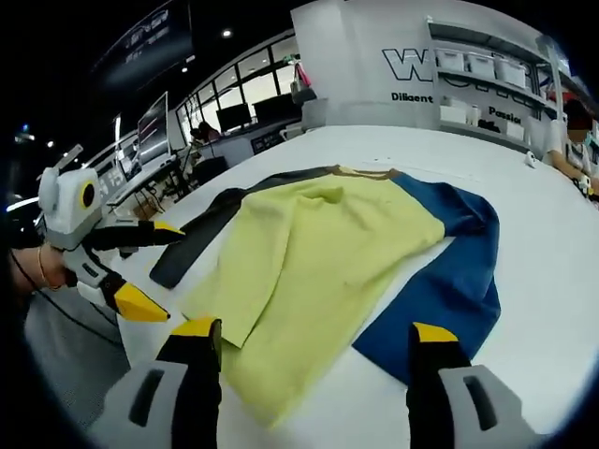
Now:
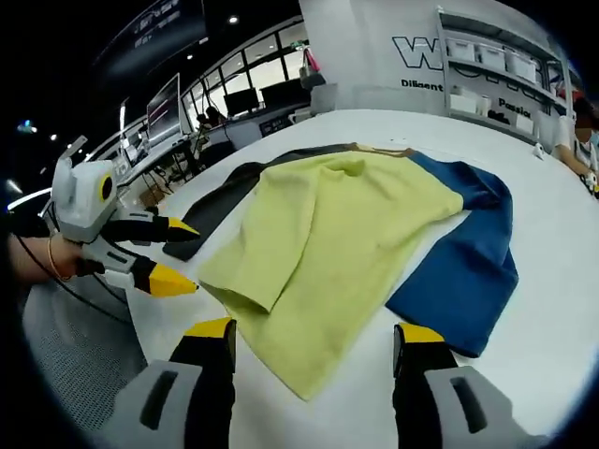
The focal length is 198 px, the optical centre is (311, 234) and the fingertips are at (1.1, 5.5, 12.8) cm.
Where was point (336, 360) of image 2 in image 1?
[301, 397]
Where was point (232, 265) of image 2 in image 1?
[209, 298]
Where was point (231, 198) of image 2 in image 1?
[214, 225]
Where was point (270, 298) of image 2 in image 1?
[242, 334]
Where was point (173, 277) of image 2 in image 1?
[143, 301]
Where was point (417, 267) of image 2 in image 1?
[389, 305]
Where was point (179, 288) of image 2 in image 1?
[150, 315]
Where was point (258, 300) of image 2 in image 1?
[229, 338]
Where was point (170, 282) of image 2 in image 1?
[141, 306]
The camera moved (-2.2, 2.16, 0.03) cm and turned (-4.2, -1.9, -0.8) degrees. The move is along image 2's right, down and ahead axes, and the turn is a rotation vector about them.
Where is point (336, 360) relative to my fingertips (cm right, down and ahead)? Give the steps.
In image 1: (301, 397)
Lens distortion: too large to triangulate
Estimated depth ≈ 11.2 cm
Right of the camera ≈ 1.7 cm
Down from the camera ≈ 8.4 cm
From the fingertips = (right, down, depth) − fingertips = (1.7, 8.4, 11.2) − (1.1, 5.5, 12.8) = (0.6, 2.9, -1.6) cm
Between the fingers? no
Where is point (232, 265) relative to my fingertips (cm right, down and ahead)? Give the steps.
In image 1: (209, 298)
Lens distortion: too large to triangulate
Estimated depth ≈ 19.0 cm
Right of the camera ≈ -8.1 cm
Down from the camera ≈ 3.2 cm
From the fingertips = (right, down, depth) − fingertips = (-8.1, 3.2, 19.0) − (1.1, 5.5, 12.8) = (-9.2, -2.3, 6.2) cm
Between the fingers? no
